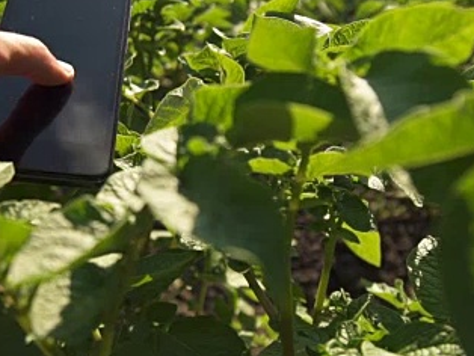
Compare the depth of the plant stem near (325, 276) and the green leaf near (414, 142); which is closer to the camera?

green leaf

What's the depth to the smartphone? [meters] Leave out the unit.

0.787

